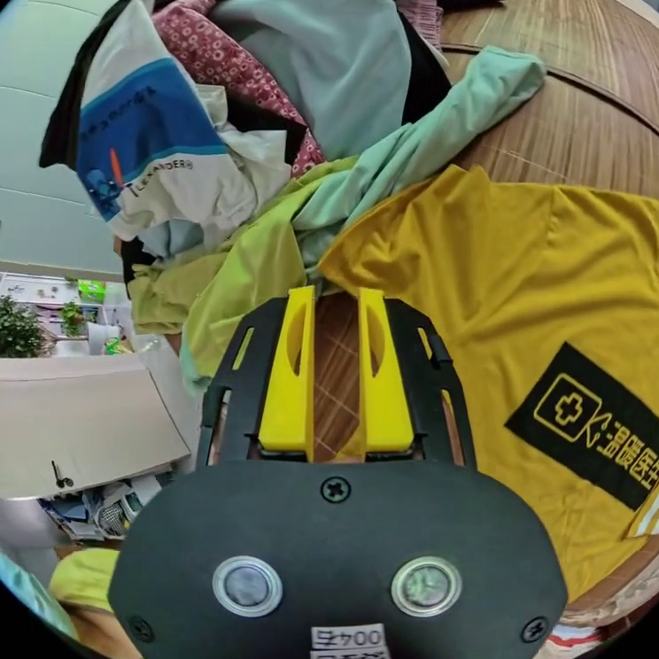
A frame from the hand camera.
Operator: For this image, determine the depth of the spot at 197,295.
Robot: 15.8 inches
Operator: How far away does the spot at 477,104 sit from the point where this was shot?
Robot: 6.9 inches
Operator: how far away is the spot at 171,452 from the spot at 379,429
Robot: 91.2 inches
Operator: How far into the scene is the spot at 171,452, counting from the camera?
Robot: 66.0 inches
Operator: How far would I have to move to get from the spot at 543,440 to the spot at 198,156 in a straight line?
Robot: 21.6 inches
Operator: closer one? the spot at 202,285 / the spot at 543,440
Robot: The spot at 543,440
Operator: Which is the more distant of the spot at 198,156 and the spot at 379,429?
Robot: The spot at 198,156
